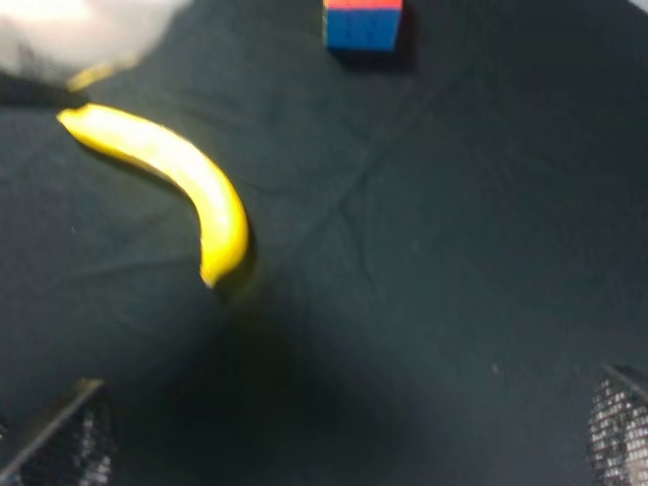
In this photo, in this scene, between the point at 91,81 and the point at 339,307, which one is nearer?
the point at 339,307

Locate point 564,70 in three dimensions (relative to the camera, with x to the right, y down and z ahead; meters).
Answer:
(0.195, -0.142, 0.509)

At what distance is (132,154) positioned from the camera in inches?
18.64

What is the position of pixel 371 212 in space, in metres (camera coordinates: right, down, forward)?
(0.035, -0.025, 0.482)

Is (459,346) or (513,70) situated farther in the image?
(513,70)

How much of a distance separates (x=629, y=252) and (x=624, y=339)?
2.61 inches

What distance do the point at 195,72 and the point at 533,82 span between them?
0.276m

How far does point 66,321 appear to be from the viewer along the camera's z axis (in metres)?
0.464

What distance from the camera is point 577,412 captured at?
1.459 ft

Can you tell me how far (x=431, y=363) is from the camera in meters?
0.453

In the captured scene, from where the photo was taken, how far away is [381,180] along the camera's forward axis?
1.600ft

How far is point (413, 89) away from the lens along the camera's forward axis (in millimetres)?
506

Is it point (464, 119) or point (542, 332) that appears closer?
point (542, 332)

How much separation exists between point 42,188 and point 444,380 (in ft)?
1.127

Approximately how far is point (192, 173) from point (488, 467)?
30.1 cm

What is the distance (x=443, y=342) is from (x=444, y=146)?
156 mm

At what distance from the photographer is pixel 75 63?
51.4cm

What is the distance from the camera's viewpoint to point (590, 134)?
49.5 cm

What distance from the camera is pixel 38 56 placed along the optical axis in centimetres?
51.7

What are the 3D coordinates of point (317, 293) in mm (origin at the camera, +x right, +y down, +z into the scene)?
(-7, 38, 467)

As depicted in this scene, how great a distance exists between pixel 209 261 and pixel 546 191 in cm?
26.4
